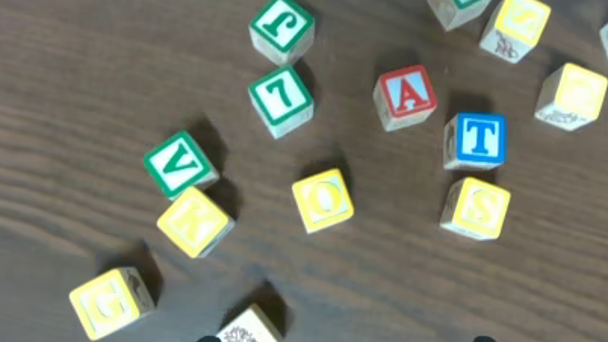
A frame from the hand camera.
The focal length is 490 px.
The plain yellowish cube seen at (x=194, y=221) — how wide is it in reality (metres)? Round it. About 0.03 m.
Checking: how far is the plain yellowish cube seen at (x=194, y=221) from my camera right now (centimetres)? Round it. Close to 28 cm.
